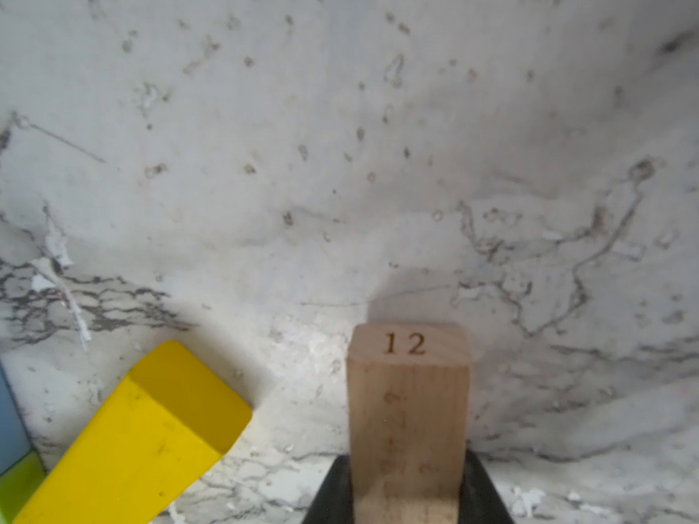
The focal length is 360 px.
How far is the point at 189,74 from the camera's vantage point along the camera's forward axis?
0.078 metres

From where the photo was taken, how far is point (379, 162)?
7.2cm

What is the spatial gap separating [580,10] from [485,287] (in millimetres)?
48

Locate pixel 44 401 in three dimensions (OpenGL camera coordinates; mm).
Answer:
(-96, -42, -130)

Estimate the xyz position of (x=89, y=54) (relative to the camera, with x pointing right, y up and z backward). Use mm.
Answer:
(-52, 39, -82)

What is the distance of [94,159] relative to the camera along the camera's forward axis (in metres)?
0.091

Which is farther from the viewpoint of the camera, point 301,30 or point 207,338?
point 207,338

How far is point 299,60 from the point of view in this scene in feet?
0.231

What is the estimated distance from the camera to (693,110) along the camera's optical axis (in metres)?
0.054

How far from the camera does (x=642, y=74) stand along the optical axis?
0.055 metres

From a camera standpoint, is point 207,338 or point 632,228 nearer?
point 632,228

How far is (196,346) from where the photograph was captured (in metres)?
0.103

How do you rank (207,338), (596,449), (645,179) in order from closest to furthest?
(645,179) < (596,449) < (207,338)

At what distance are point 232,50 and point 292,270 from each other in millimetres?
42

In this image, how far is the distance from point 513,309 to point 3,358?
0.497ft

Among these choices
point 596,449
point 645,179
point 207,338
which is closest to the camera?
point 645,179

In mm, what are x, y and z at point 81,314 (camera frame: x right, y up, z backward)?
(-73, -14, -111)

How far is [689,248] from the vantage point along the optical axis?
0.199 feet

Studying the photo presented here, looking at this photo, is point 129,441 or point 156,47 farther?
point 129,441

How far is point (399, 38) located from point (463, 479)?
8.8 cm

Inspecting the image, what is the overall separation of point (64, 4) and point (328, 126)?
5.6 cm

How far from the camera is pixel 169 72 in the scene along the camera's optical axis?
7.9 cm
